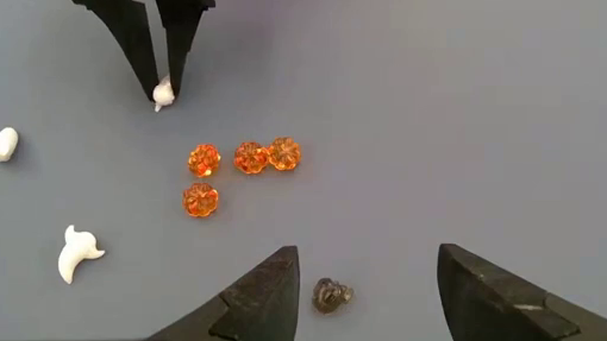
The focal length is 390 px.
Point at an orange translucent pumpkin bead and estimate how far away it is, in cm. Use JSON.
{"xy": [201, 194], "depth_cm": 25.5}
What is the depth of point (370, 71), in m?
0.308
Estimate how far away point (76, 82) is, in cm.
29.8
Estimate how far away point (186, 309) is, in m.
0.233
